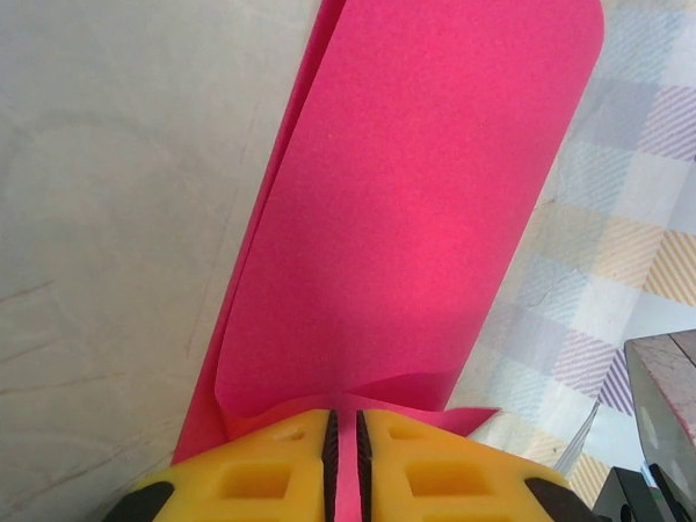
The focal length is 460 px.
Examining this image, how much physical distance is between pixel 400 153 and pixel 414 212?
0.045 ft

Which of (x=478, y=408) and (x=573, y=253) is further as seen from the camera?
(x=573, y=253)

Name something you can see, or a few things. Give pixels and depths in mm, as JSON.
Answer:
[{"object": "paper", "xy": [430, 202], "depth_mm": 94}]

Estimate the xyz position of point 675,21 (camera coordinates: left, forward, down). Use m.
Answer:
(-0.158, 0.219, -0.116)

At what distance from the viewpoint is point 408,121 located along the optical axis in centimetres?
8.0

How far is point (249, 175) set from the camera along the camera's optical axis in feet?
0.199

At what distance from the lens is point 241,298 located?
2.63 inches

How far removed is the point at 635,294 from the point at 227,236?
1.848ft

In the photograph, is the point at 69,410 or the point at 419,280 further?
the point at 419,280

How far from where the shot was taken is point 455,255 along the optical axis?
0.109 metres

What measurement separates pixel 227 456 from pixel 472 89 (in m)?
0.081

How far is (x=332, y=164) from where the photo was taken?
0.071m

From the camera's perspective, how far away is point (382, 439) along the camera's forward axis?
75mm

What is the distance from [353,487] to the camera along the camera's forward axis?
11.0cm

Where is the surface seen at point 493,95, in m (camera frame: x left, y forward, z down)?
(-0.031, 0.098, -0.036)

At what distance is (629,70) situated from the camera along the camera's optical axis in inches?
7.29

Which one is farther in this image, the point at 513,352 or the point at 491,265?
the point at 513,352

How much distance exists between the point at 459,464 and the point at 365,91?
59mm
